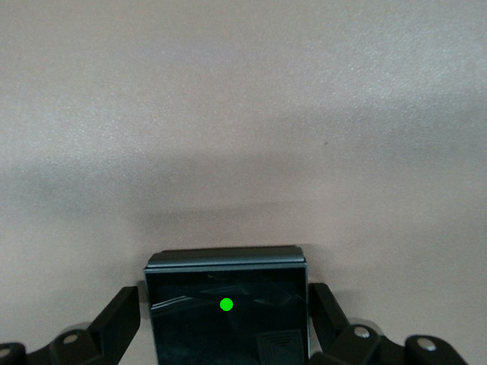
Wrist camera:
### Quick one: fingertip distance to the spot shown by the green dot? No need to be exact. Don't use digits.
four centimetres

